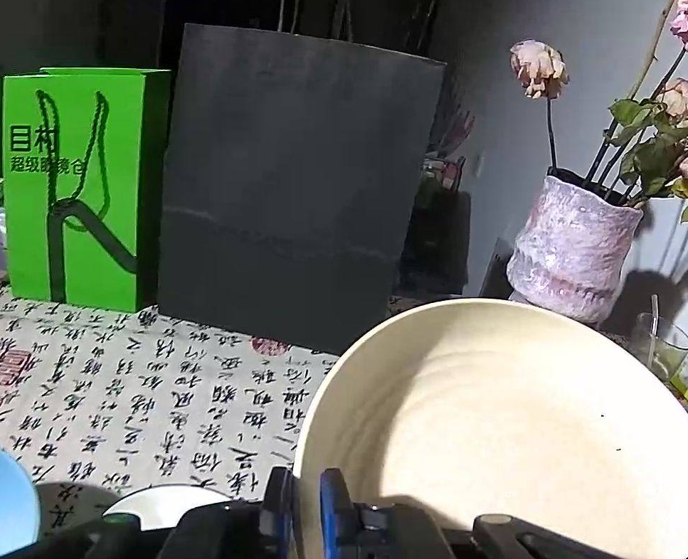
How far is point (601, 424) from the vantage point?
0.224m

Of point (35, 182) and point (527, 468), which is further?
point (35, 182)

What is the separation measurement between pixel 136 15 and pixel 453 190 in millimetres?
3067

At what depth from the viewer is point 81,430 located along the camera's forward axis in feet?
1.358

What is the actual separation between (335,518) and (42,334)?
1.706 feet

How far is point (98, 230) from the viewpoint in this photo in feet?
1.805

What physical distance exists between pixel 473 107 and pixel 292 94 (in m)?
1.808

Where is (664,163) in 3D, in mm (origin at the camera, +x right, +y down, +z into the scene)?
(339, -132, 481)

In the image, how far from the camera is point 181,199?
1.784 ft

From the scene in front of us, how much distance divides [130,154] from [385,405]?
0.435 metres

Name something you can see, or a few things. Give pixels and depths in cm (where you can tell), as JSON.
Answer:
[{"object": "cream plate", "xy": [511, 438], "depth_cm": 21.2}, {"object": "white dish", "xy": [168, 506]}, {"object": "dark paper bag", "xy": [289, 197], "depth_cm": 53.1}, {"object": "flower vase", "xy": [574, 247], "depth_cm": 56.0}, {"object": "green bag", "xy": [83, 182], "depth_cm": 50.4}]

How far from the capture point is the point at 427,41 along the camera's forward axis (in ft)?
9.557

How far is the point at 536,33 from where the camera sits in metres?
1.551

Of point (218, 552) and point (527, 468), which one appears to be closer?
point (218, 552)

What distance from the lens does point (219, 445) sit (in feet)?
1.440

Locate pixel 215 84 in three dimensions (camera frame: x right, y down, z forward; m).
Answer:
(-0.124, -0.198, 0.498)

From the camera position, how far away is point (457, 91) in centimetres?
236.5

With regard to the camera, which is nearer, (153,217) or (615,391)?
(615,391)
